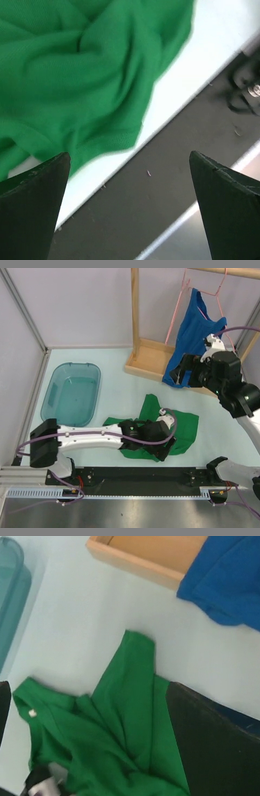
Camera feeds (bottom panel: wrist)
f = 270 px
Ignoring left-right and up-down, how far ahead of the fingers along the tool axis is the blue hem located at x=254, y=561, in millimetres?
273
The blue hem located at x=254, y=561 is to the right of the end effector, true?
Yes
